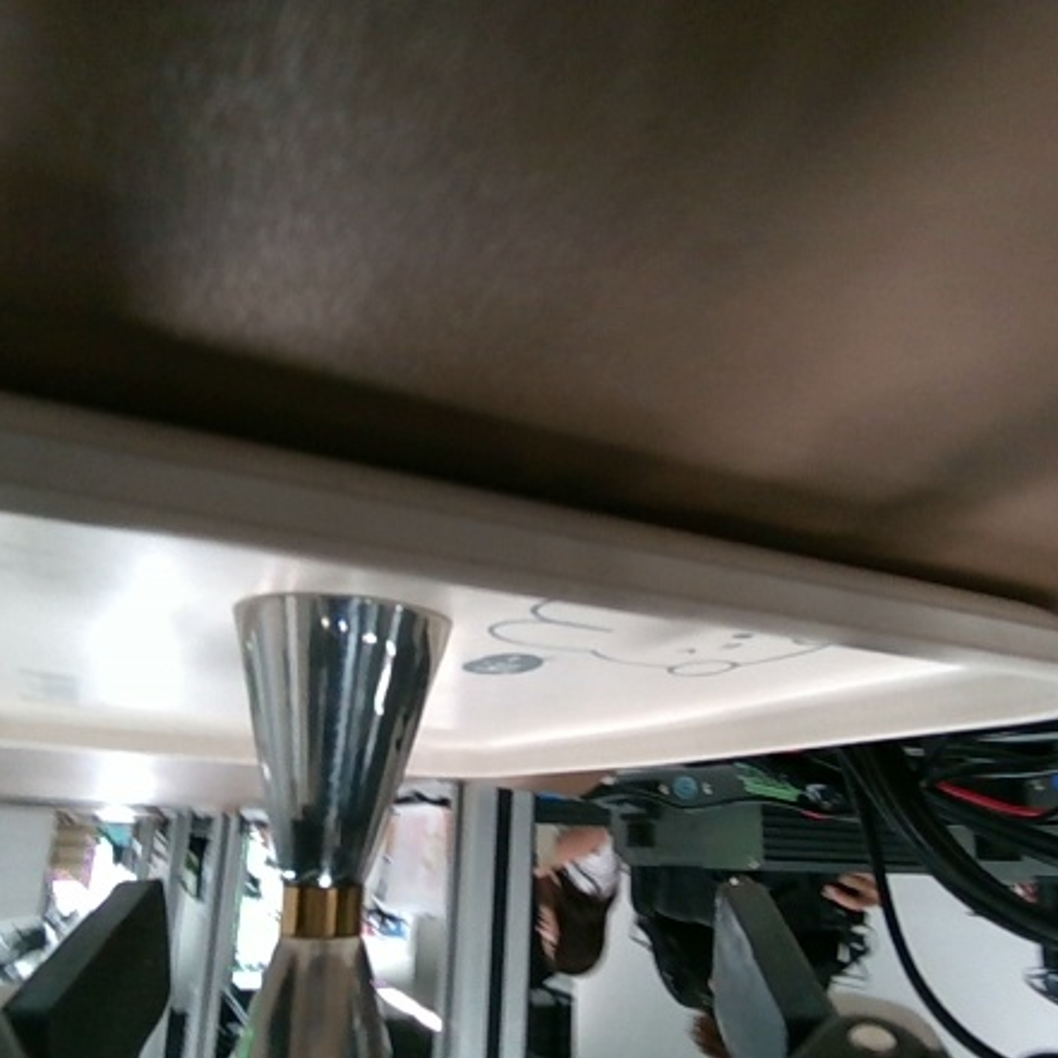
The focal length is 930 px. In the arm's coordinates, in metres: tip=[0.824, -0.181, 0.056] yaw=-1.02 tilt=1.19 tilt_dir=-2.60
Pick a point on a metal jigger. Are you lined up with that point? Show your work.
Metal jigger: at (339, 665)
Where the gripper would land if lowered vertically: (449, 666)
Offset right in the picture ~ -0.018 m
Offset up in the picture ~ 0.016 m
Picture right, in the arm's axes = (cos(yaw), sin(yaw)) = (cos(-1.02), sin(-1.02)) = (0.523, -0.852)
Picture up, in the arm's axes = (-sin(yaw), cos(yaw)) = (0.852, 0.523)
Move = offset right * picture right + offset up * picture up = -0.018 * (0.523, -0.852) + 0.016 * (0.852, 0.523) = (0.004, 0.024) m
Goal = tip + move = (0.824, -0.181) + (0.004, 0.024) = (0.828, -0.157) m
Distance to move = sqrt(0.004**2 + 0.024**2) = 0.024 m
Lined up (within 0.02 m)? 0.024 >= 0.02, so no
